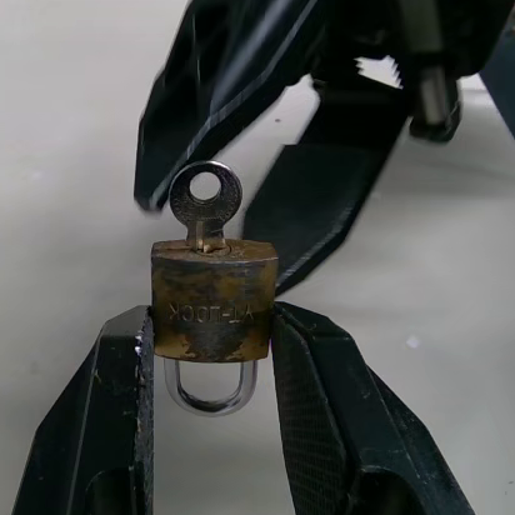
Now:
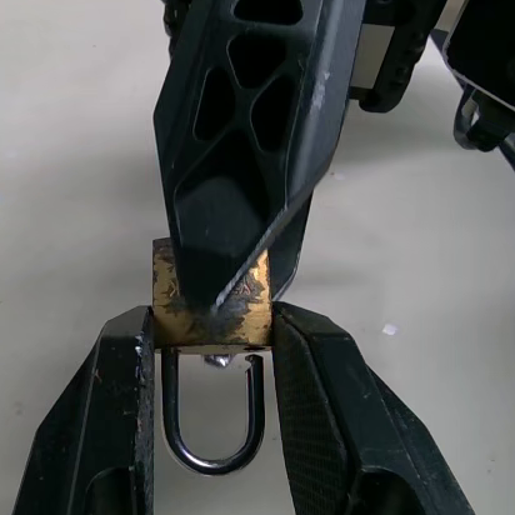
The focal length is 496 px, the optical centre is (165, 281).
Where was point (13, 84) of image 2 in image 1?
[69, 77]
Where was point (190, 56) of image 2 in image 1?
moved
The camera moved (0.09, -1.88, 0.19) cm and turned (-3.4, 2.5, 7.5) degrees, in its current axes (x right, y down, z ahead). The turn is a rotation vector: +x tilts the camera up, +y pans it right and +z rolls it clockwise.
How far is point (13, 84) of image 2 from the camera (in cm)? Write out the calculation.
Same point in image 1: (69, 77)
Lens distortion: small
With the camera's turn undone = (69, 77) rotated by (3.4, -2.5, -7.5) degrees = (15, 56)
Parallax in y = 56 - 84 = -28 px
Pixels from centre = 56 - 281 = -225 px
Depth = (focal length · move down - pixels from centre · move ahead) / parallax = (496 · (-1.88) - (-225) · 0.19) / (-28) = (-932.48 - (-42.75)) / (-28) = -889.73 / (-28) = 31.8 cm
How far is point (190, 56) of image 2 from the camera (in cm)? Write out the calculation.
Same point in image 1: it moved, so can't triangulate
Depth by eye ≈ 8.0 cm
